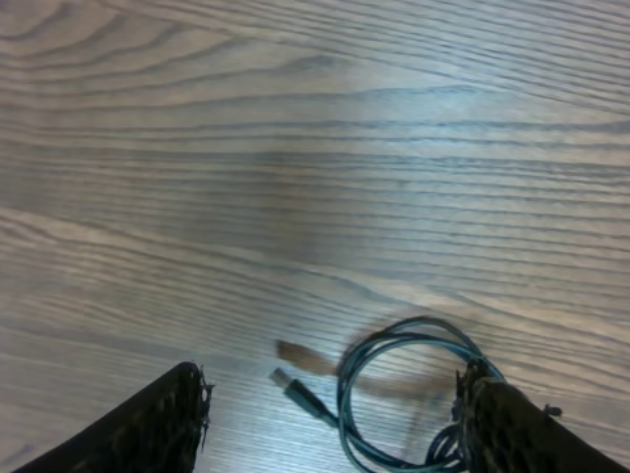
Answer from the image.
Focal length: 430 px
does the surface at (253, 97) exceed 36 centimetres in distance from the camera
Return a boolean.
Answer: False
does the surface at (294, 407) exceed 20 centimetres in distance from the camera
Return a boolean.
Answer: True
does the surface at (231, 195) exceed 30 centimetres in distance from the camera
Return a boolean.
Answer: False
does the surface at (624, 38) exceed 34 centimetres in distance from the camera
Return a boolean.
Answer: False
